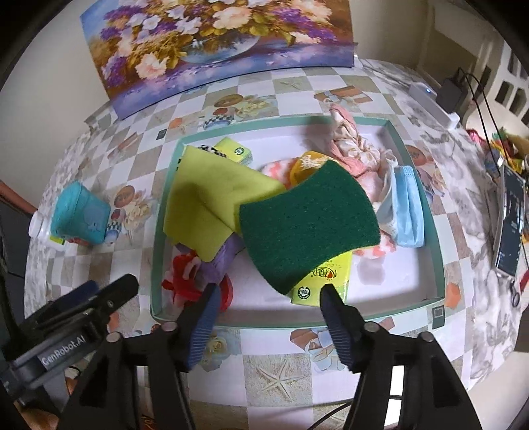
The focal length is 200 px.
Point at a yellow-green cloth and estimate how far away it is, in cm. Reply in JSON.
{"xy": [210, 187], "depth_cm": 15.9}
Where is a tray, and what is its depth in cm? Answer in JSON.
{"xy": [414, 281], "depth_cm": 17.1}
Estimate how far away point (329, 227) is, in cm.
13.9
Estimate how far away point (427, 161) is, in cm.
21.4
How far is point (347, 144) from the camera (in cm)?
18.2
